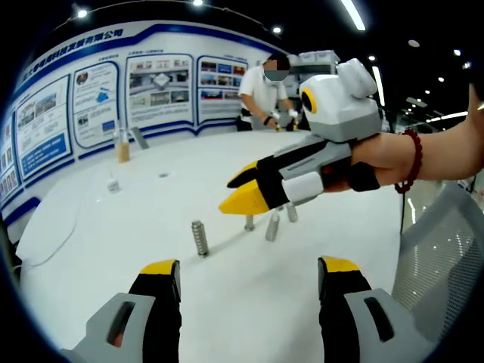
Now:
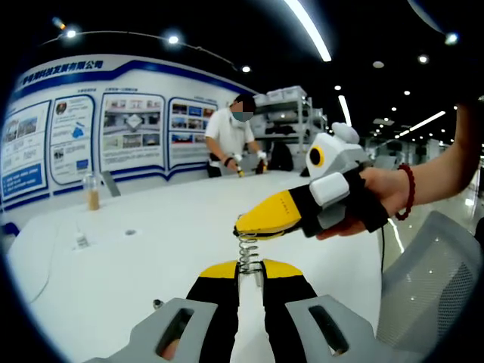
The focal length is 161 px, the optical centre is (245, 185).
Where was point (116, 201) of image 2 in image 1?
[147, 152]
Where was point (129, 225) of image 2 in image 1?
[162, 170]
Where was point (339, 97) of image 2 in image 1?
[373, 68]
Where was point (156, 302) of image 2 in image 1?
[194, 224]
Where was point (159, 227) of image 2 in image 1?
[193, 170]
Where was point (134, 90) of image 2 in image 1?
[159, 51]
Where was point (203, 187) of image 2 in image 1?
[235, 138]
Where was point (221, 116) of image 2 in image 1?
[254, 74]
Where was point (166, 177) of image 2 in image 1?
[195, 132]
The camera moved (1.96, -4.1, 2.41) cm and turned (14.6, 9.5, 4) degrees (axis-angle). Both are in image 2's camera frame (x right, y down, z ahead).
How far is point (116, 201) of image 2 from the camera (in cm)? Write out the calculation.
In image 1: (147, 152)
Lens distortion: too large to triangulate
Depth ≈ 67.4 cm
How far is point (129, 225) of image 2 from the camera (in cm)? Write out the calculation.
In image 1: (162, 170)
Lens distortion: too large to triangulate
Depth ≈ 42.2 cm
